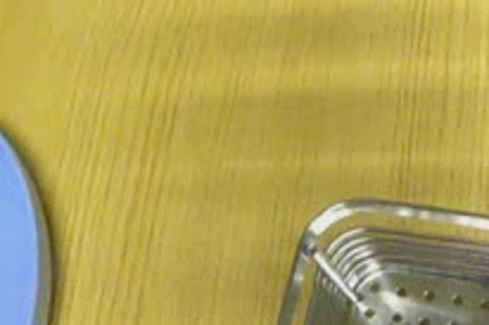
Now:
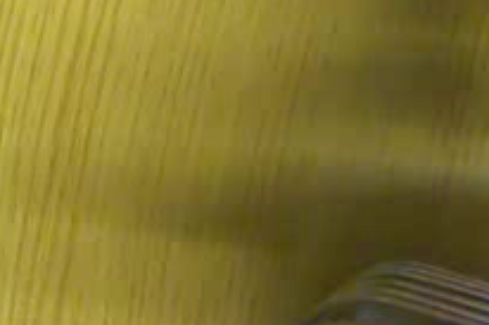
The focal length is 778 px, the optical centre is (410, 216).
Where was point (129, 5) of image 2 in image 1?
[177, 152]
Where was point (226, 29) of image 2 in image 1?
[249, 161]
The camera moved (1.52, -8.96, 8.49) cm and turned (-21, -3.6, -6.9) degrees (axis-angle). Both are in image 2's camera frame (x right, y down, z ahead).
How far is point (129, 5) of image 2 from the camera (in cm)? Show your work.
In image 1: (177, 152)
Lens distortion: too large to triangulate
Depth by eye ≈ 22.5 cm
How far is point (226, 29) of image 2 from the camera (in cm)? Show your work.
In image 1: (249, 161)
Lens distortion: too large to triangulate
Depth by eye ≈ 21.9 cm
